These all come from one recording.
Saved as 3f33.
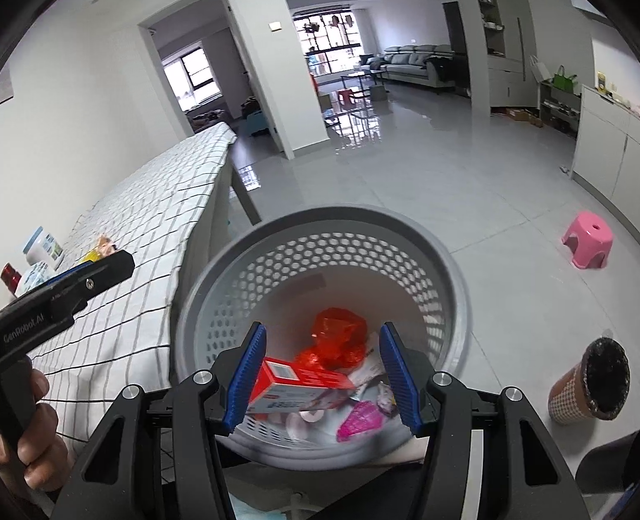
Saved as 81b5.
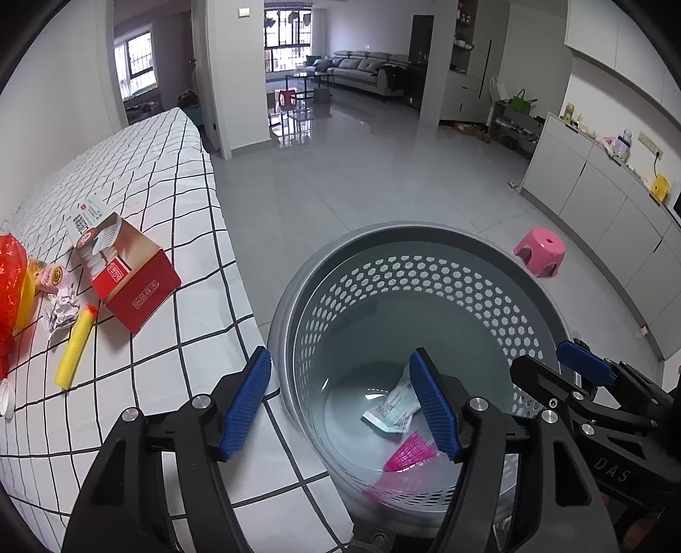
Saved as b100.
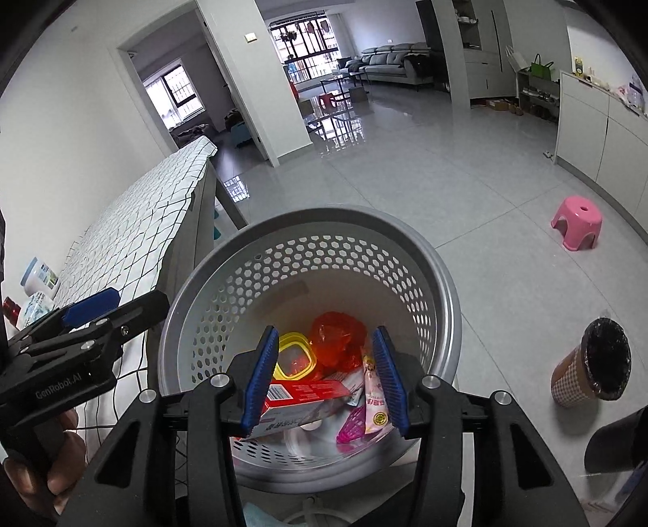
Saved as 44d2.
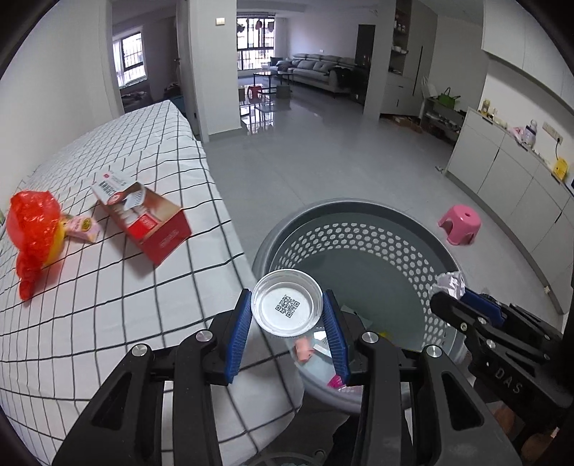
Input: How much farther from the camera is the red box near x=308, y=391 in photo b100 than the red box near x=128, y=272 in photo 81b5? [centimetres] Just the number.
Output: 14.1
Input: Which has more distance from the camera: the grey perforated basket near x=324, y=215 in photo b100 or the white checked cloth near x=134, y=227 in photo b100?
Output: white checked cloth
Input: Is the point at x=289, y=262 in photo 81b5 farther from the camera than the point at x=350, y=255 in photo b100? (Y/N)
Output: Y
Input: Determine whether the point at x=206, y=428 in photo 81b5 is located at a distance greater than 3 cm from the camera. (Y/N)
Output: Y
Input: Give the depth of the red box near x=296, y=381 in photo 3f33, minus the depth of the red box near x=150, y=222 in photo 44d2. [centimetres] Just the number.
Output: 5.6
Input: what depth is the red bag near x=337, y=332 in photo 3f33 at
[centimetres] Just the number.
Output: 35.0
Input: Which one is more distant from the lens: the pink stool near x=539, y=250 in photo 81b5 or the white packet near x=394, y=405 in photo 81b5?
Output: pink stool
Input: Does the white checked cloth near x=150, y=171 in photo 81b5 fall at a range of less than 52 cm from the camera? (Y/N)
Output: Y
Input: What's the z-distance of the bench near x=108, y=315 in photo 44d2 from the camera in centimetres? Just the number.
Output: 14.6
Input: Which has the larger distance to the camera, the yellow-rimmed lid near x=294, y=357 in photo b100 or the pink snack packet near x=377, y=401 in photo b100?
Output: yellow-rimmed lid
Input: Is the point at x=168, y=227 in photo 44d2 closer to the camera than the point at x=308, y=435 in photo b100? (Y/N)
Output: Y
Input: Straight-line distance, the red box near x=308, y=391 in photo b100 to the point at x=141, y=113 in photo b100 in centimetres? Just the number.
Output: 247.7
